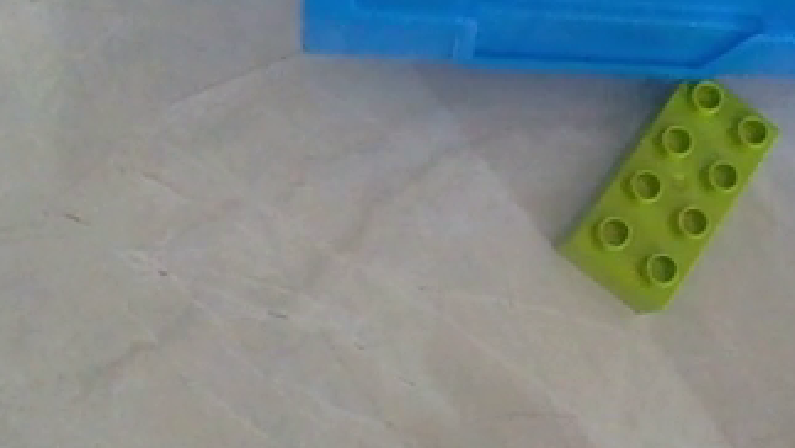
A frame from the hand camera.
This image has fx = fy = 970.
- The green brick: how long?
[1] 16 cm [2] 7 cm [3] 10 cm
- 2
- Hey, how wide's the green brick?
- 3 cm.
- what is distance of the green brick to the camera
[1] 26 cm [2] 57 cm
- 1
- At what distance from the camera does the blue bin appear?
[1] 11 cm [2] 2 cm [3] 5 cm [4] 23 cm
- 4
